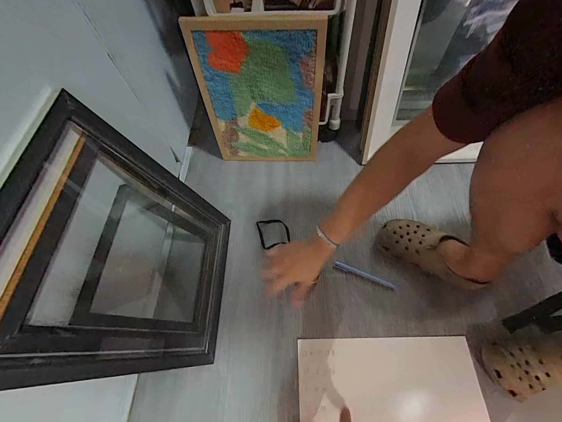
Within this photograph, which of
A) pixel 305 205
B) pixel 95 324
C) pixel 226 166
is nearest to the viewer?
pixel 95 324

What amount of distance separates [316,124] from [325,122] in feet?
0.23

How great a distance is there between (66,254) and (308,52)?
0.54m

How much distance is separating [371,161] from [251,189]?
0.38m

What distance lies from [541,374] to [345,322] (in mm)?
357

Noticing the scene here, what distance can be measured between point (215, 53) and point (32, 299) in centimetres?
49.7

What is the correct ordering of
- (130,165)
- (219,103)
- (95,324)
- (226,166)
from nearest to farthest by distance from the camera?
(95,324), (130,165), (219,103), (226,166)

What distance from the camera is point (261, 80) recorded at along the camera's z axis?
559 millimetres

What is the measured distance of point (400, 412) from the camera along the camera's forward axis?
1.603 ft

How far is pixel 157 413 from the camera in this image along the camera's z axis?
49.8 cm

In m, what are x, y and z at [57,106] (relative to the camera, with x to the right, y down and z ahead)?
(-0.284, -0.133, 0.332)

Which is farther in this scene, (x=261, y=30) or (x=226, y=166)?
(x=226, y=166)

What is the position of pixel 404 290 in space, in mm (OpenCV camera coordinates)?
(280, 178, 580)

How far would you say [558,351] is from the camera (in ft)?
1.52

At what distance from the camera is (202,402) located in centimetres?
52.1

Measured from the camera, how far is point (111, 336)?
0.38 metres

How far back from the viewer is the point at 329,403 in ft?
1.65

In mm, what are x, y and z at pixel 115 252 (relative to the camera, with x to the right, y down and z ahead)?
(-357, 90, 568)

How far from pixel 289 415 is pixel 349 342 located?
17.9 centimetres

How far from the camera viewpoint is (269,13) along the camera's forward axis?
0.47 m

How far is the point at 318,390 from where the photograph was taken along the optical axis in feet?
1.69

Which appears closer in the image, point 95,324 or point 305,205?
point 95,324

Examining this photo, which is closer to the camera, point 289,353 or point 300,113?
point 289,353
